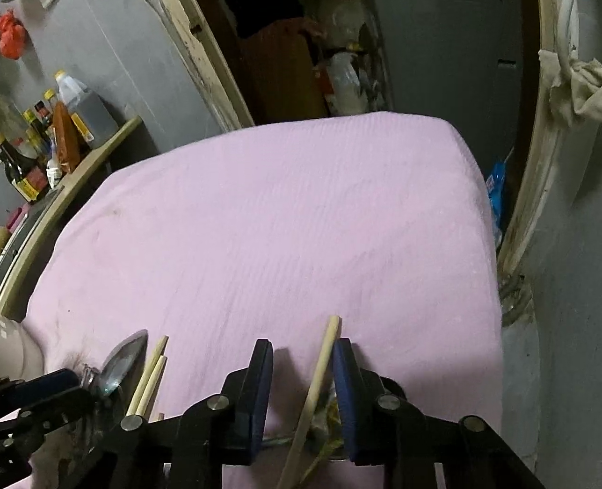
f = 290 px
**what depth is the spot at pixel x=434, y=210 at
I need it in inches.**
6.1 inches

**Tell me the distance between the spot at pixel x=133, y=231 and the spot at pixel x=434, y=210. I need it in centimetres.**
23.7 centimetres

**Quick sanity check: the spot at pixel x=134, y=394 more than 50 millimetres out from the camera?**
yes

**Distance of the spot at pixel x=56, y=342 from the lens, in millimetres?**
180 millimetres

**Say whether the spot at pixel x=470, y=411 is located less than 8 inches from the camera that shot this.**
yes

